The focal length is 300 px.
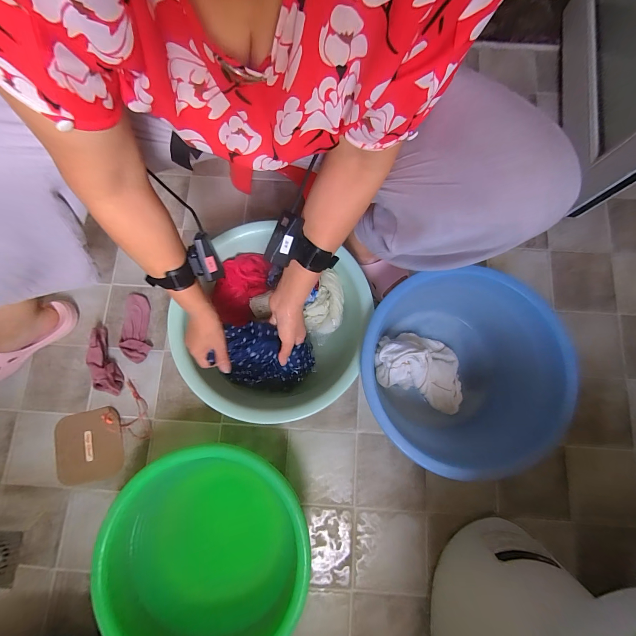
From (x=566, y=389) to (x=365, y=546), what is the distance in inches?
19.42

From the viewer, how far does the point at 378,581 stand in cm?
60.2

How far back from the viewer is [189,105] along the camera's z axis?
0.276 metres

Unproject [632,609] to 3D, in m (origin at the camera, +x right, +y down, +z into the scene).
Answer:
(0.368, 0.341, 0.348)

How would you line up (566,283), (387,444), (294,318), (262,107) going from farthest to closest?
1. (566,283)
2. (387,444)
3. (294,318)
4. (262,107)

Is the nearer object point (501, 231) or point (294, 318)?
point (501, 231)

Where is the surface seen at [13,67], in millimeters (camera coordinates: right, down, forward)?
(-214, -175, 208)

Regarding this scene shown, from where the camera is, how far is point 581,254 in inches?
29.36

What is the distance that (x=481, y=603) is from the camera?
51.7 centimetres

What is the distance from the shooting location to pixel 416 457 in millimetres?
500

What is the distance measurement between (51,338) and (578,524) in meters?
1.234

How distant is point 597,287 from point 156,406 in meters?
1.078

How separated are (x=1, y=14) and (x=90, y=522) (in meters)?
0.790

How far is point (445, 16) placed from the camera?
0.624 ft

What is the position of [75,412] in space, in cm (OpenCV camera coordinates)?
(-53.8, 21.1, 66.0)

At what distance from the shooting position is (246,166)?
0.692 m

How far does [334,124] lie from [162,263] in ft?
0.910

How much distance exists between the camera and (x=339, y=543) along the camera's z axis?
0.621 metres

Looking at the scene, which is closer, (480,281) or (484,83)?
(484,83)

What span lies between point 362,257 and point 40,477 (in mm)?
831

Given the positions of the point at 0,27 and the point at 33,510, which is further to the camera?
the point at 33,510

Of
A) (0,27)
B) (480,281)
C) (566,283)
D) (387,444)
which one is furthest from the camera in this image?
(566,283)

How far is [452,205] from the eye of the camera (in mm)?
309
